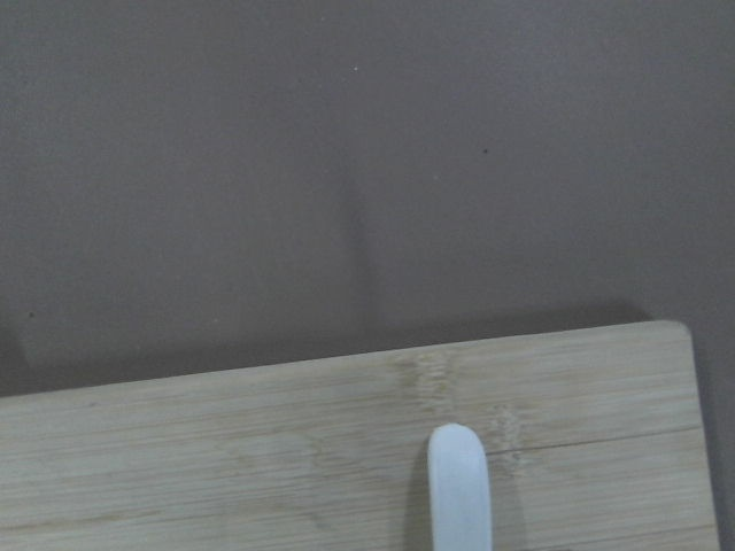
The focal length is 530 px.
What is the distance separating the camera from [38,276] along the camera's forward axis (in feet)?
0.604

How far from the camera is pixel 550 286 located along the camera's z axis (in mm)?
187

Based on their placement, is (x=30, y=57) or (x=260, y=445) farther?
(x=30, y=57)

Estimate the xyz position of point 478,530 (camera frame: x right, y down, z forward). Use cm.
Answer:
(3.2, 7.3, 15.4)

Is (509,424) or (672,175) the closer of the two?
(509,424)

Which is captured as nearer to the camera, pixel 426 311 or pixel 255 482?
pixel 255 482

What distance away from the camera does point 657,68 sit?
192 mm

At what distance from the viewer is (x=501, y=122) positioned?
0.190 m

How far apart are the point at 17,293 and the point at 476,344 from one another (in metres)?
0.157

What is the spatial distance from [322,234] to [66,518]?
0.120 m

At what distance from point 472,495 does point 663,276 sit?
0.338ft

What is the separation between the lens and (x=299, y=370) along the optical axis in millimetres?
169

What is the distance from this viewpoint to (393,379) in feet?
0.553

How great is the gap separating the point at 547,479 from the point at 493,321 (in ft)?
0.174

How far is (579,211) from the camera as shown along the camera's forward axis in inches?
7.45

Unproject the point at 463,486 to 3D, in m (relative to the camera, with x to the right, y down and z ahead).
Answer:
(0.028, 0.061, 0.156)

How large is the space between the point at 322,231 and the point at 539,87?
9.3cm

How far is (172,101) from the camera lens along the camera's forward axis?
0.617 feet

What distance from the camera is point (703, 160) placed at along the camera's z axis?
0.626ft

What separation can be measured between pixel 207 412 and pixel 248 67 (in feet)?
0.391

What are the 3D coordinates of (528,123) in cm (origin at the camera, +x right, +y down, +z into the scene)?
(5.7, -5.5, 19.0)
